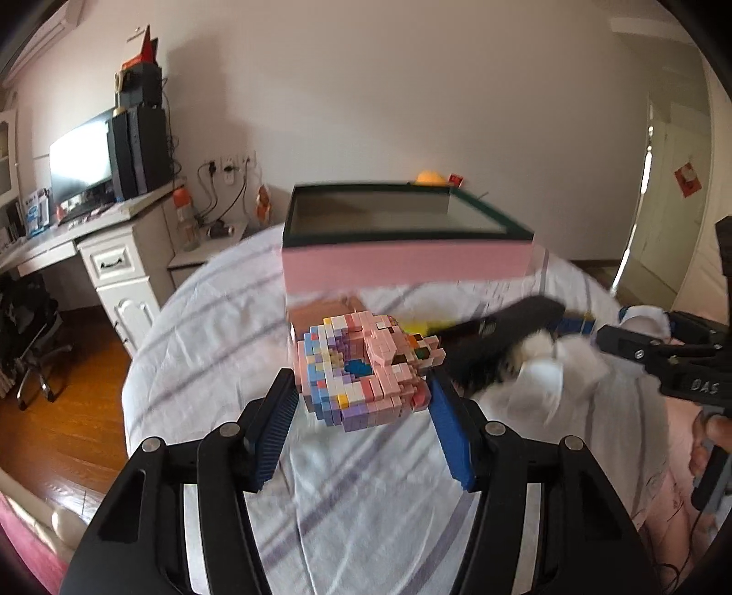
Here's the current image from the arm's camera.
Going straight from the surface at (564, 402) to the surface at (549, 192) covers 198.7 cm.
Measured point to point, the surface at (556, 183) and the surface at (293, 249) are 206.1 cm apart.
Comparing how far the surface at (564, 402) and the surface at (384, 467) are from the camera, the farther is the surface at (564, 402).
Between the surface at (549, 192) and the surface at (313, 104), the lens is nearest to the surface at (313, 104).
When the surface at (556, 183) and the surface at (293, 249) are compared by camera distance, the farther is the surface at (556, 183).
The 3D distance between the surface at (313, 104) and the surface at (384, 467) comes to 135.9 cm.
